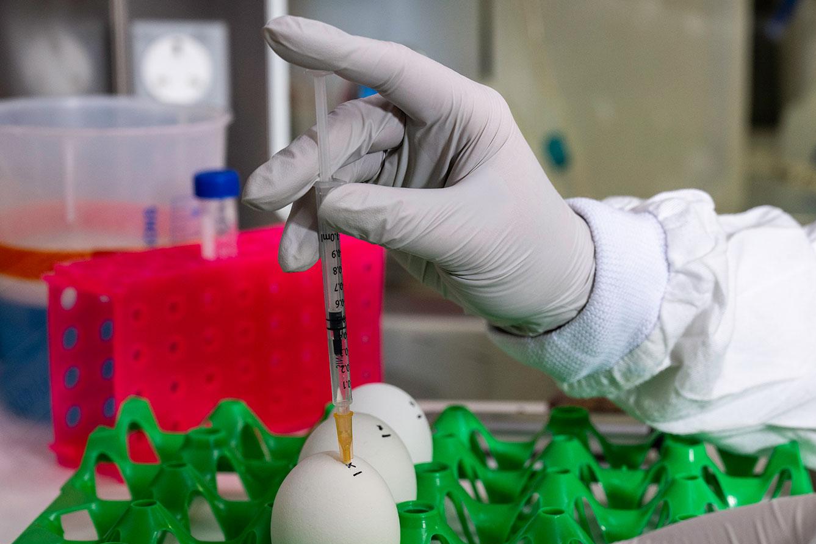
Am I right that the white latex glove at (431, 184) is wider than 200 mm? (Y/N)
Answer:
N
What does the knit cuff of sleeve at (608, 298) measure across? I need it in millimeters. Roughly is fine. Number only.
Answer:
77
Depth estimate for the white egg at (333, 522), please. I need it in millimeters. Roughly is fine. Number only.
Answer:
525
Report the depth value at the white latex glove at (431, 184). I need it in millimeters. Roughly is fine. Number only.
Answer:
599
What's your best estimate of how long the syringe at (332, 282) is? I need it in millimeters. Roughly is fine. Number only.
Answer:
144
